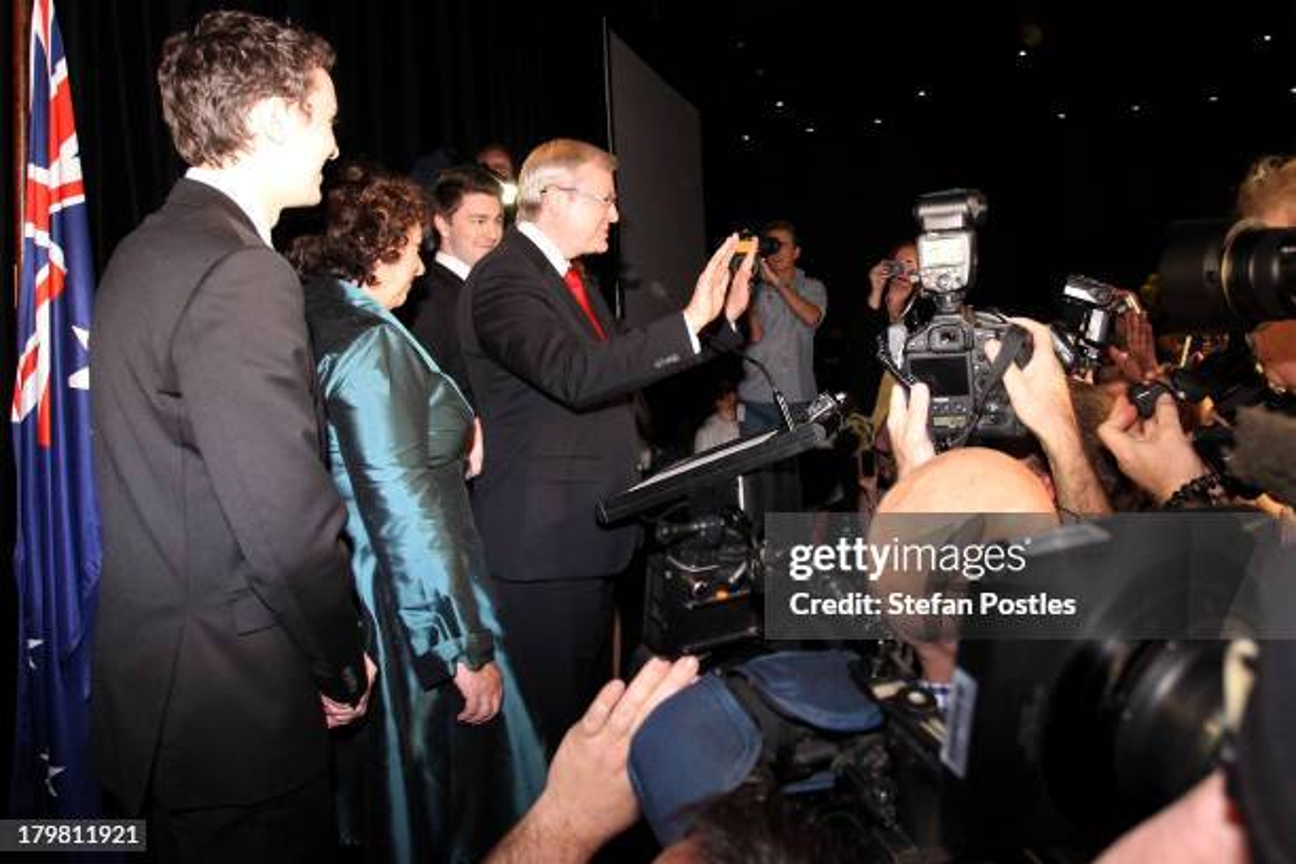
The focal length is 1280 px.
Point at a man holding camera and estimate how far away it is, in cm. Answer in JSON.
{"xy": [780, 356], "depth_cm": 473.8}
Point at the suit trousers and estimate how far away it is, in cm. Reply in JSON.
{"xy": [558, 646], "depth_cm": 226.3}
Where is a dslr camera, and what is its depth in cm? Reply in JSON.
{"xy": [958, 329], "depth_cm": 160.7}
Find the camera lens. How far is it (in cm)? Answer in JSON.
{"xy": [1227, 276], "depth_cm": 131.6}
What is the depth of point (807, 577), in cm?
141.6
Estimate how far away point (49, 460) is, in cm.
218.3
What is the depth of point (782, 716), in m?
1.13
